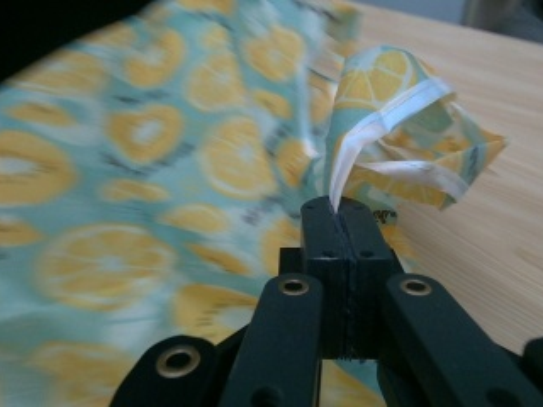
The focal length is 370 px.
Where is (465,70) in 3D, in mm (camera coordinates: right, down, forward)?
(180, -124, 328)

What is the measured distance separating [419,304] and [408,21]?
426 millimetres

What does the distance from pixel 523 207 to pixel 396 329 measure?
216 mm

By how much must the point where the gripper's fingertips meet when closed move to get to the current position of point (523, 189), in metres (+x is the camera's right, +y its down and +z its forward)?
(0.151, -0.016, 0.123)

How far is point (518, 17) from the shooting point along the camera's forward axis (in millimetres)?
1412

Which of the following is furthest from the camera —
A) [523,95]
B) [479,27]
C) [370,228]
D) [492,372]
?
[479,27]

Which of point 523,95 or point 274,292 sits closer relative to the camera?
point 274,292

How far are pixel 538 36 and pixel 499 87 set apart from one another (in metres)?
1.402

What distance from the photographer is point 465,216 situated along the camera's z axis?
0.229 m

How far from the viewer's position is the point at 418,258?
0.709 feet

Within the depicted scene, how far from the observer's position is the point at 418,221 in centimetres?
23.3

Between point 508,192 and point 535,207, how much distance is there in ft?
0.061

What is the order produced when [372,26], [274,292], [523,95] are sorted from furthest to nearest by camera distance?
1. [372,26]
2. [523,95]
3. [274,292]

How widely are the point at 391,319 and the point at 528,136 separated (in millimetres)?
271

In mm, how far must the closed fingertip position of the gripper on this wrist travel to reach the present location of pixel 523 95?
283

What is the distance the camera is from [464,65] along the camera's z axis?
1.094 ft

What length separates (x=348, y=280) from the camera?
0.264 ft

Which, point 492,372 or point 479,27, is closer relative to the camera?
point 492,372

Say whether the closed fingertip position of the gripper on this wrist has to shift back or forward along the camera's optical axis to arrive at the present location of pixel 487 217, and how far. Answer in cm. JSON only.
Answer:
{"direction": "forward", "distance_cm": 11.4}

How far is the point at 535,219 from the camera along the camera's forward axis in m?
0.219

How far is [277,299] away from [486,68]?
353mm

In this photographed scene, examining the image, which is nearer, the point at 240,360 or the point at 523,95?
the point at 240,360

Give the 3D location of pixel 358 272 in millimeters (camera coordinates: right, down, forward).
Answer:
(19, 15, 78)

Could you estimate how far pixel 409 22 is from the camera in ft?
1.314

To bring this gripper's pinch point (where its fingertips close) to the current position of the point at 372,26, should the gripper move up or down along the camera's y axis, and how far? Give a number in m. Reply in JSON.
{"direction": "up", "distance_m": 0.207}

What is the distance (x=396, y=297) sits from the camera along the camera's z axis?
65mm

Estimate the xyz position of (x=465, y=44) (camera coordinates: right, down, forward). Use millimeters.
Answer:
(195, -160, 355)
